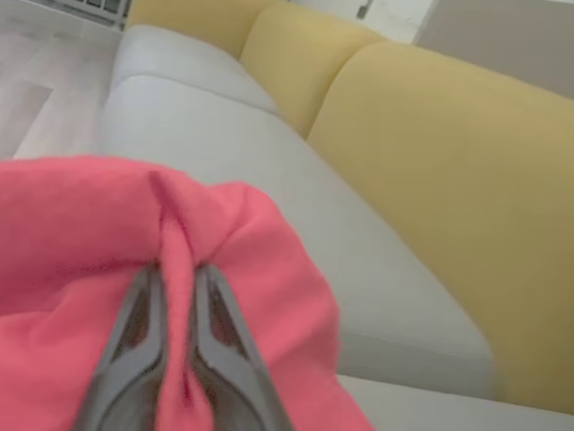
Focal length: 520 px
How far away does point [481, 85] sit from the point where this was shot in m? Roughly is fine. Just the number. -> 1.2
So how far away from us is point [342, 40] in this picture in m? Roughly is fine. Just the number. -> 1.8
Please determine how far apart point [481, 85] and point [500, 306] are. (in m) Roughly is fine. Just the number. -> 0.5
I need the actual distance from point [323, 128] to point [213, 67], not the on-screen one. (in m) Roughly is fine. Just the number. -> 0.6
